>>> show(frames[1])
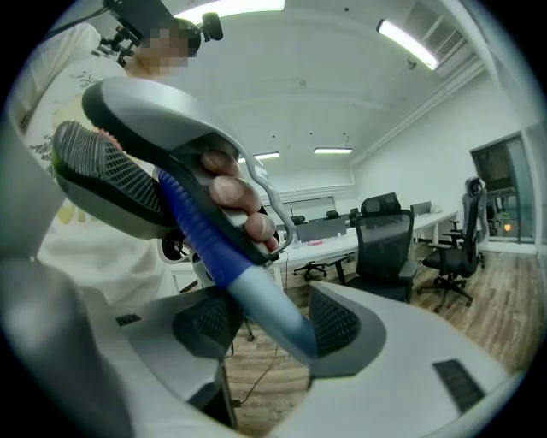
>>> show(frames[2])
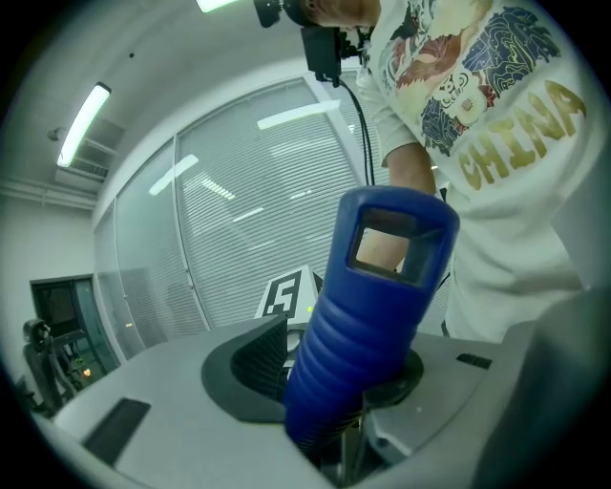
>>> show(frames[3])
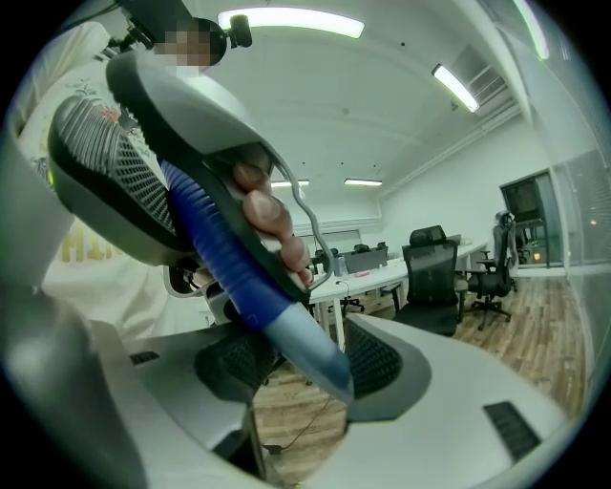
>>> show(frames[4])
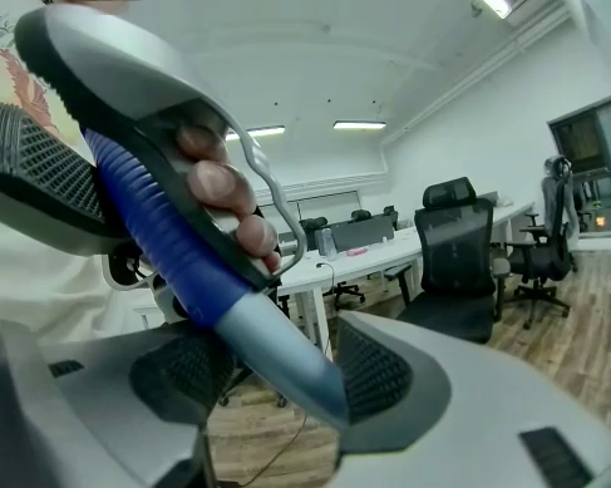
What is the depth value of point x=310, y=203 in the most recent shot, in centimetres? 533
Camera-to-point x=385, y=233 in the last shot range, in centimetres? 209
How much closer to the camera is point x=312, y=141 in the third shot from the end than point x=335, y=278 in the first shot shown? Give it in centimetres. 143
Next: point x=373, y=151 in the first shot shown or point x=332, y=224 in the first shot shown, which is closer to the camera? point x=332, y=224 in the first shot shown
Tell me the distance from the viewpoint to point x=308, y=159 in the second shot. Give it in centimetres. 86
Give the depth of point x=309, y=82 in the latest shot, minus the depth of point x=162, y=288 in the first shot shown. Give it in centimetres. 105
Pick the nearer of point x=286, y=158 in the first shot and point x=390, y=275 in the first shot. point x=390, y=275 in the first shot
